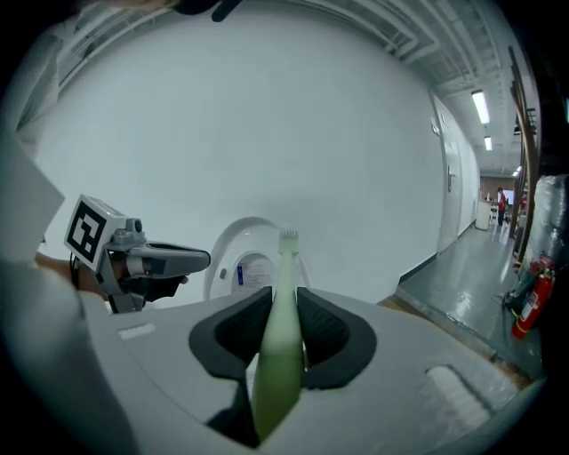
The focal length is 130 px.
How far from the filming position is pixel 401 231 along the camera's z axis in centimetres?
75.5

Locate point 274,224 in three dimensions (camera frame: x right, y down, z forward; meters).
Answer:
(-0.038, 0.003, 0.497)

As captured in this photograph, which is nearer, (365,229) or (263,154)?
(263,154)

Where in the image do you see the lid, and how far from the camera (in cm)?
[244, 259], 46.7 cm

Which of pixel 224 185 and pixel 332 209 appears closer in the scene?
pixel 224 185

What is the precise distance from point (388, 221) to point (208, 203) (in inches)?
37.59

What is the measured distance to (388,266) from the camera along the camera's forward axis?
0.79m

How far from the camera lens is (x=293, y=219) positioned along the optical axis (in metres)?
0.56

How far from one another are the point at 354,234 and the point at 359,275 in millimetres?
280

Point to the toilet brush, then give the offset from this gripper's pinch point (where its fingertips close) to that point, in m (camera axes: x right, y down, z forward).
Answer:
(283,337), offset (0.006, 0.026, -0.029)

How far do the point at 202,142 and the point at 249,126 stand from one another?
0.19m

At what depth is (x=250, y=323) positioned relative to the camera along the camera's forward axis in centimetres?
7.4

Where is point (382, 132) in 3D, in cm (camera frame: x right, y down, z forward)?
(56.6, -52.4, 58.4)

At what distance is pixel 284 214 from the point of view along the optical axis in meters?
0.55

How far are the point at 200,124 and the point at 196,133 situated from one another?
0.130 ft

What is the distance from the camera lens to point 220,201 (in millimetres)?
479

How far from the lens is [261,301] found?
0.09m

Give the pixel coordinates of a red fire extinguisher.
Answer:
[527, 308]

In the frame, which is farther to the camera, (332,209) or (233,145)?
(332,209)

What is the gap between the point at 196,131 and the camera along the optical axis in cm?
40.5
